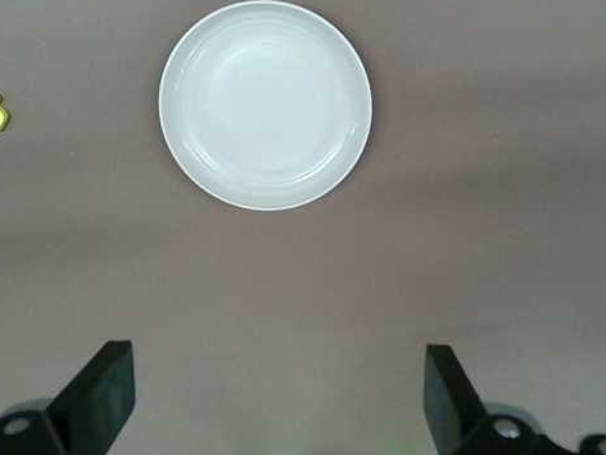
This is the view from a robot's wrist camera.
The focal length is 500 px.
What does the beige plate measure across?
=> Approx. 7.8 inches
How far off is the beige plate from whoever took this picture?
=> Approx. 19.0 inches
